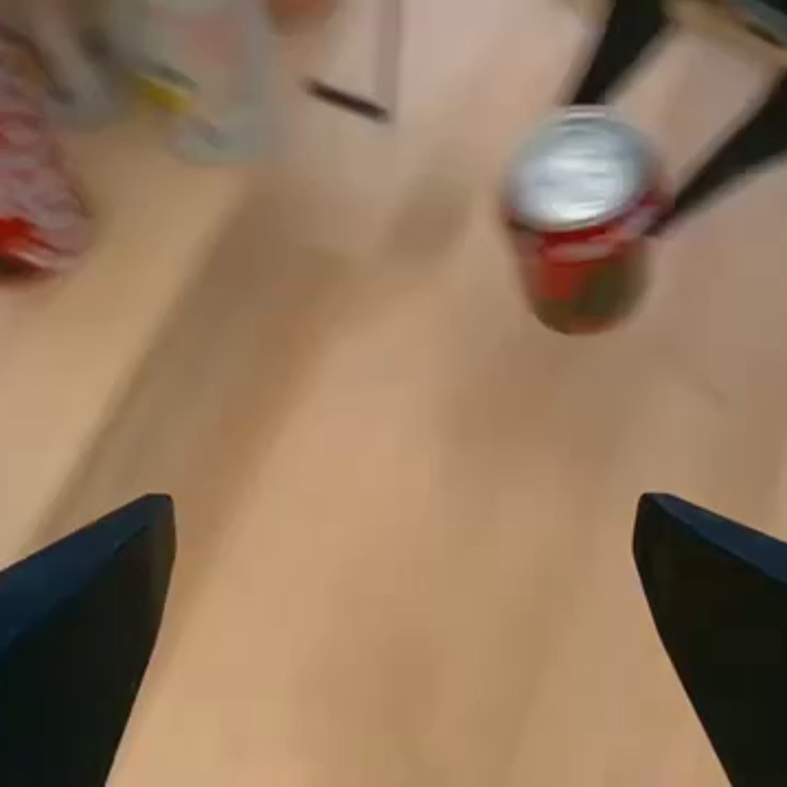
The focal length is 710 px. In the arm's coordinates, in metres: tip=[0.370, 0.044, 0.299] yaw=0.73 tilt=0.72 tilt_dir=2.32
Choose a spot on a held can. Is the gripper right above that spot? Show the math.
Held can: at (582, 196)
Spot straight below the gripper: (358, 632)
Error right in the image ≈ 0.086 m
Error up in the image ≈ 0.152 m
Image right, in the arm's axes = (cos(yaw), sin(yaw)) = (cos(0.73), sin(0.73)) = (0.745, 0.667)
Image up, in the arm's axes = (-sin(yaw), cos(yaw)) = (-0.667, 0.745)
Move = error right × image right + error up × image up = 0.086 × (0.745, 0.667) + 0.152 × (-0.667, 0.745) = (-0.037, 0.171) m
Goal = tip + move = (0.370, 0.044) + (-0.037, 0.171) = (0.333, 0.215) m
Length of the move = √((-0.037)² + 0.171²) = 0.175 m
Lined up (within 0.02 m)? 0.175 ≥ 0.02, so no
